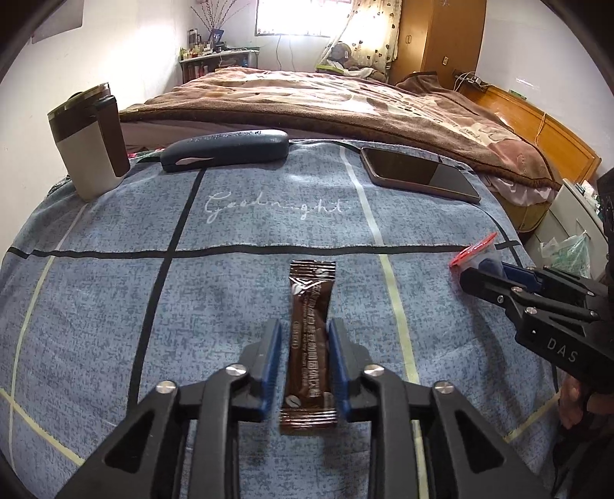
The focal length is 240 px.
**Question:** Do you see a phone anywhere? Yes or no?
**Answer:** Yes.

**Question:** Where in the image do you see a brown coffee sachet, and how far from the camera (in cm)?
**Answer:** x=310, y=338, 11.5 cm

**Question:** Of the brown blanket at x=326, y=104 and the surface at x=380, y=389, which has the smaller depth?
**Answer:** surface at x=380, y=389

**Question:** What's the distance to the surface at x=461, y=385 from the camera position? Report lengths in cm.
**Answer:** 10.5

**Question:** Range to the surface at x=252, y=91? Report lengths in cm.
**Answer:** 72.6

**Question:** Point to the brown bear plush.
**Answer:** Can't see any brown bear plush.

